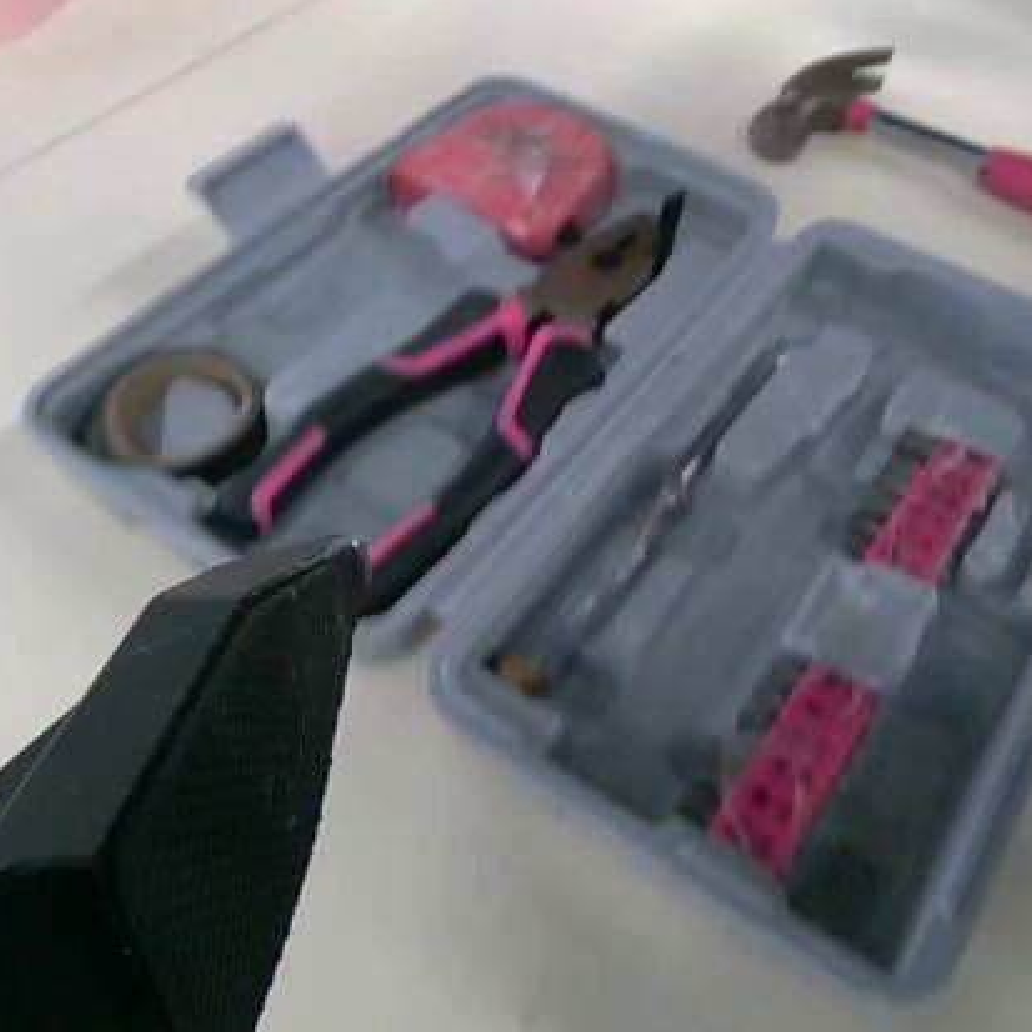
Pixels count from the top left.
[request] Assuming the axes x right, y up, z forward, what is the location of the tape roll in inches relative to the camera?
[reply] -5.0, 1.0, 10.2
